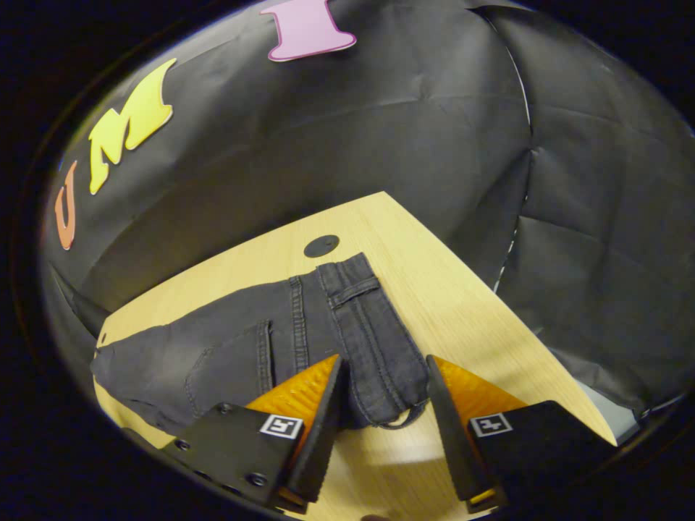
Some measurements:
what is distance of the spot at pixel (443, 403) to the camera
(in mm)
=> 81 mm
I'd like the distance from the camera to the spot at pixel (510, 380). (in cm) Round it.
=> 9 cm
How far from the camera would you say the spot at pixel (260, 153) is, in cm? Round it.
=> 38 cm
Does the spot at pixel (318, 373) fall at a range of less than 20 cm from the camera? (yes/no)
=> yes
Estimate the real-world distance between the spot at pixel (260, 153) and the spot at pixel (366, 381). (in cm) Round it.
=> 44 cm
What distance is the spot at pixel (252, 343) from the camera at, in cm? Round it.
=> 18 cm
